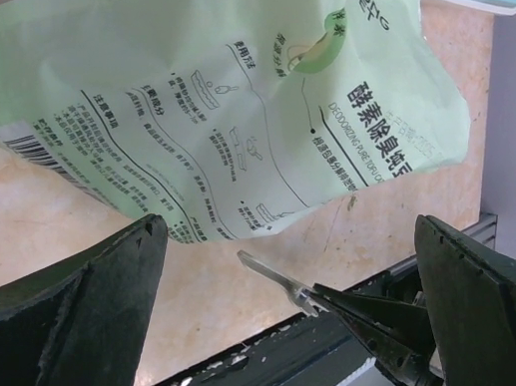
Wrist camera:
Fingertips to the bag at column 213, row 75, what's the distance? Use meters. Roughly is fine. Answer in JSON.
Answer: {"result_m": 0.09}
